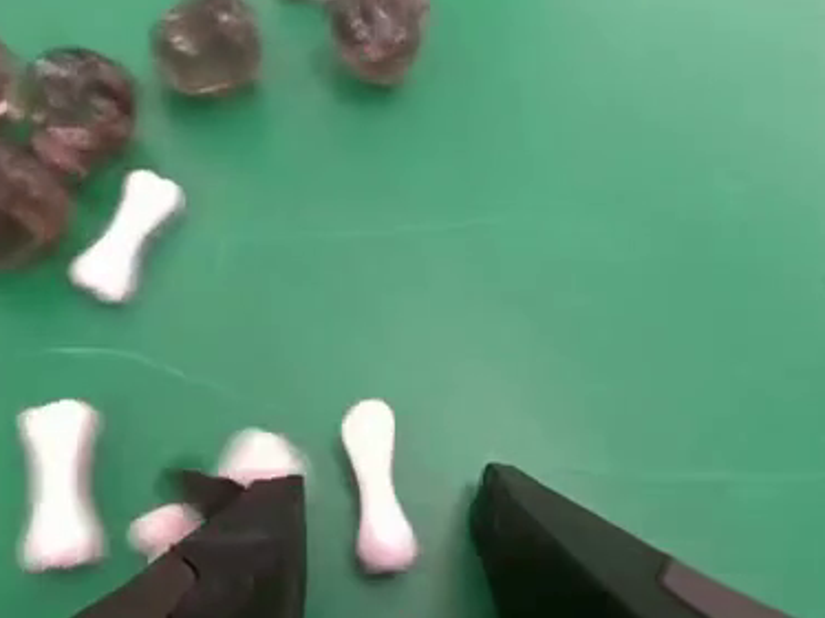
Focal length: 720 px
Q: From the jaws, how far left or right is the white bone?
A: left 0.4 centimetres
Q: I want to know how far the white bone is from the camera.
A: about 10.6 centimetres
